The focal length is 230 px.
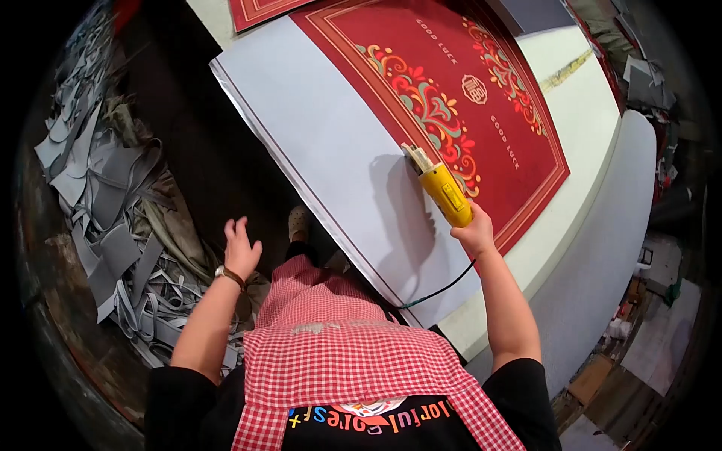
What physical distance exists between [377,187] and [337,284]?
307 mm

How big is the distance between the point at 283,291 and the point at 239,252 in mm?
232

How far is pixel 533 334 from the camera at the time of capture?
27.3 cm

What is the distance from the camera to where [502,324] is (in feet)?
1.017

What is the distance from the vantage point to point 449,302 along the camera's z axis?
1.960 feet

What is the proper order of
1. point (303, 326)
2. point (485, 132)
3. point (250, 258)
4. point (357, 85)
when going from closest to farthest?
point (303, 326) < point (250, 258) < point (357, 85) < point (485, 132)

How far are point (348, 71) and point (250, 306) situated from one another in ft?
4.070

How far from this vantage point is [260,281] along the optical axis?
43.56 inches

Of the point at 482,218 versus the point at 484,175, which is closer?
the point at 482,218

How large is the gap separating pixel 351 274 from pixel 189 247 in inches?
34.82

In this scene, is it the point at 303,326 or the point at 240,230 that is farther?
the point at 240,230

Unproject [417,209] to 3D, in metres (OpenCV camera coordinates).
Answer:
(0.109, -0.041, 0.513)

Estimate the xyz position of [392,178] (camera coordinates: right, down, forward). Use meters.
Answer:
(0.052, -0.107, 0.496)

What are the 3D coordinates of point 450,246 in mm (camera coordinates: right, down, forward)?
(202, 46, 546)

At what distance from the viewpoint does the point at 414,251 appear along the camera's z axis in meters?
0.532

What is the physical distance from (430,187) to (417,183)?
0.225ft

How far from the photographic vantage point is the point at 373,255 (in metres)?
0.518

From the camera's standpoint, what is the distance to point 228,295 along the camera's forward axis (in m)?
0.308

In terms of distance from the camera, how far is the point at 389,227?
510 millimetres

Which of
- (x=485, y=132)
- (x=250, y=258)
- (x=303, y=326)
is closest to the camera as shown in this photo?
(x=303, y=326)

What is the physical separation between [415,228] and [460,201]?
133 millimetres

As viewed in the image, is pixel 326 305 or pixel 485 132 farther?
pixel 485 132

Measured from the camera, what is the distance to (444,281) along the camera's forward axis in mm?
566
